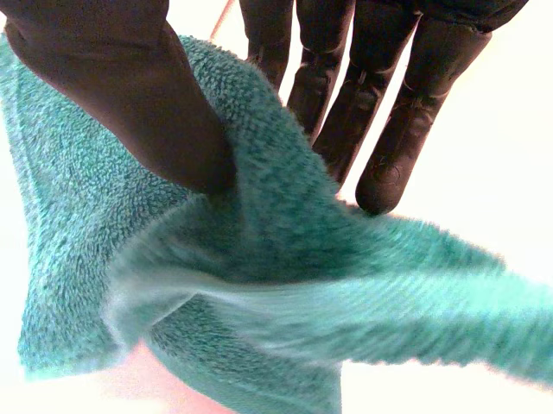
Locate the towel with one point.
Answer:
(260, 285)

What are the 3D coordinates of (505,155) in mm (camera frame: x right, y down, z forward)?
(386, -81, 560)

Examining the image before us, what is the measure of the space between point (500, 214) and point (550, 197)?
7.1 cm

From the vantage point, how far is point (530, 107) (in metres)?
0.538

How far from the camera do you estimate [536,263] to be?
54.1 centimetres

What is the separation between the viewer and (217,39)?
898 mm

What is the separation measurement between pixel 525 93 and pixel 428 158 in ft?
0.571

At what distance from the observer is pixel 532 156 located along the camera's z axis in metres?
0.538

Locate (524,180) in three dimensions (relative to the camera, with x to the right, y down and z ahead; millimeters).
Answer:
(407, -38, 546)

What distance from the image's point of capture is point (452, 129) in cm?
60.3

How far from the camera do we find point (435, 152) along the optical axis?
0.623 m

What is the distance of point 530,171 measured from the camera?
0.541 metres

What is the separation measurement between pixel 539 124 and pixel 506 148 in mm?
55

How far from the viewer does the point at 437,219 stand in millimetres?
625

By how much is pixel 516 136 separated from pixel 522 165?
0.048 meters
